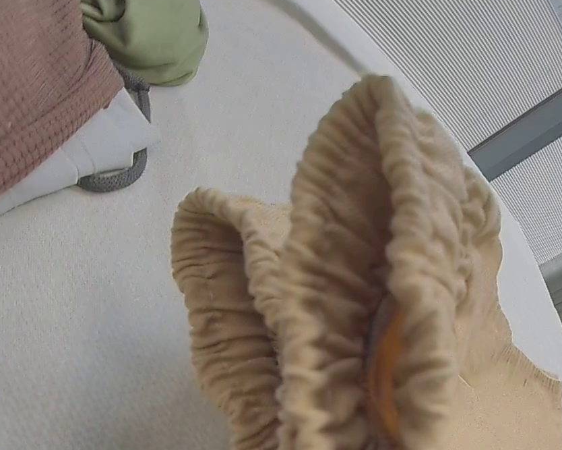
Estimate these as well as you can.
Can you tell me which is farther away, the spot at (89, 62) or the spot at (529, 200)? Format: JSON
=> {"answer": "spot at (529, 200)"}
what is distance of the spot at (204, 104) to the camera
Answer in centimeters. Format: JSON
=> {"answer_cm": 17.7}
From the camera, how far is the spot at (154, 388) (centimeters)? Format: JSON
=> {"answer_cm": 8.6}
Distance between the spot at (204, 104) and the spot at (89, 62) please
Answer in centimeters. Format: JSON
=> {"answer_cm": 7.5}
